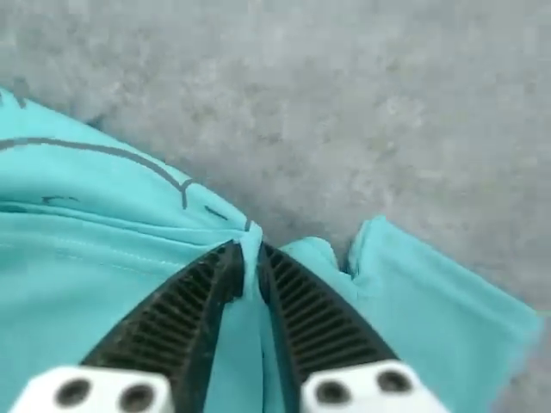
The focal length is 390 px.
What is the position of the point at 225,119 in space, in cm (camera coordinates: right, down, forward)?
(-1.9, -3.5, 16.3)

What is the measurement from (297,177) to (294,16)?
0.216 feet

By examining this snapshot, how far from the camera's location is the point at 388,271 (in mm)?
165

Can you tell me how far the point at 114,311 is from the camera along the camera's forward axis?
15.1cm

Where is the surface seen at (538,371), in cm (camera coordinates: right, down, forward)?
(12.6, 8.0, 18.3)

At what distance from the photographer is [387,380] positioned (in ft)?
0.256

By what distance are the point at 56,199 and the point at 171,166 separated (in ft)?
0.145

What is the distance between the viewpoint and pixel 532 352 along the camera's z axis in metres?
0.181

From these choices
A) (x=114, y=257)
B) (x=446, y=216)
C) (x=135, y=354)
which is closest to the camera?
(x=135, y=354)

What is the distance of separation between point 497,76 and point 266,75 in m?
0.100

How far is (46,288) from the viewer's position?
150 mm

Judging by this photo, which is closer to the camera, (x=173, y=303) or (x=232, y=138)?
(x=173, y=303)

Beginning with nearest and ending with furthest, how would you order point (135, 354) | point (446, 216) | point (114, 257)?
1. point (135, 354)
2. point (114, 257)
3. point (446, 216)

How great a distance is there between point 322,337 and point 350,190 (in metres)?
0.089

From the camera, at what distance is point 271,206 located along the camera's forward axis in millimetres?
168

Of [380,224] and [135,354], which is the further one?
[380,224]

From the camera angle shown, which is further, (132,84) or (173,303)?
(132,84)

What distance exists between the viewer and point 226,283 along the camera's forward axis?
11.9 cm

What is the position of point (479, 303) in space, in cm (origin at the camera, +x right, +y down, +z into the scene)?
(9.0, 4.4, 16.9)

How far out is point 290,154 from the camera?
166mm

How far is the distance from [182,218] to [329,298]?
71 millimetres

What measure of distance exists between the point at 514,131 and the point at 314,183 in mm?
91

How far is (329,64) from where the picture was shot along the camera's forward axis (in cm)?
16.4
